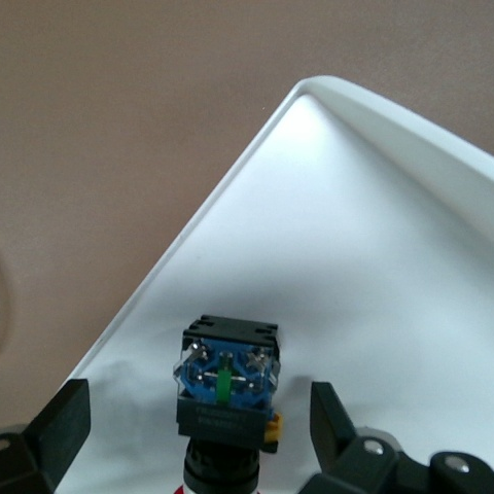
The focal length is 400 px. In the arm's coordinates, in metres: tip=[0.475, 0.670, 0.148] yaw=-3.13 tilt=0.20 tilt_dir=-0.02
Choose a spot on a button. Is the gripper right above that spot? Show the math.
Button: at (225, 396)
Spot straight below the gripper: (203, 393)
Gap right in the picture ~ 0.013 m
Gap up in the picture ~ 0.009 m
Picture right, in the arm's axes = (cos(yaw), sin(yaw)) = (cos(-3.13), sin(-3.13)) = (-1.000, -0.012)
Picture up, in the arm's axes = (-sin(yaw), cos(yaw)) = (0.012, -1.000)
Move = gap right * picture right + gap up * picture up = 0.013 * (-1.000, -0.012) + 0.009 * (0.012, -1.000) = (-0.013, -0.009) m
Target = tip + move = (0.475, 0.670) + (-0.013, -0.009) = (0.462, 0.661) m
Length of the move = sqrt((-0.013)**2 + (-0.009)**2) = 0.016 m
Lined up (within 0.02 m)? 0.016 < 0.02, so yes
